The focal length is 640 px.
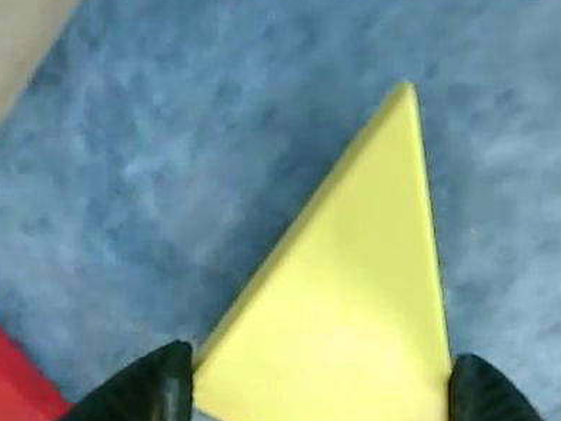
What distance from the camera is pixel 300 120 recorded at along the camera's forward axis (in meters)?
0.106

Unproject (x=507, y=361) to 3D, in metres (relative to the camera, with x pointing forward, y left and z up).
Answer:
(0.127, -0.045, -0.030)

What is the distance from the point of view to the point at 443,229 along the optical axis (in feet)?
0.374

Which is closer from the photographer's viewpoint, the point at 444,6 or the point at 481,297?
the point at 444,6

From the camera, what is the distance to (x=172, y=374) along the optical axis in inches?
4.16

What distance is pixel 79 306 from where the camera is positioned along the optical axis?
0.409 ft

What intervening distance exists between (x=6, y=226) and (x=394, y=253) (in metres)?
0.070

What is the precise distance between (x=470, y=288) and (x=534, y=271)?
0.45 inches

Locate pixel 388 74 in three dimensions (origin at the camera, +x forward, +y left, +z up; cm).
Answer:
(10.2, -1.7, 2.1)

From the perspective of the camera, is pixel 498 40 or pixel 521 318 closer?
pixel 498 40

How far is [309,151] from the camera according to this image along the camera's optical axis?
0.356 feet

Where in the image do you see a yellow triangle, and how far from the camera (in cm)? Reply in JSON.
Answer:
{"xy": [350, 330], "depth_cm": 10.6}

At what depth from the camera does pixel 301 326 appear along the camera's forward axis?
0.107 meters

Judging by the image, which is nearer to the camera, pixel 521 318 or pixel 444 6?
pixel 444 6

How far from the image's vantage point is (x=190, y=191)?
0.113m

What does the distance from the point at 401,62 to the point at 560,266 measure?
48 millimetres

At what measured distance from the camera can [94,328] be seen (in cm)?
12.7

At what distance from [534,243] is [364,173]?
0.127ft
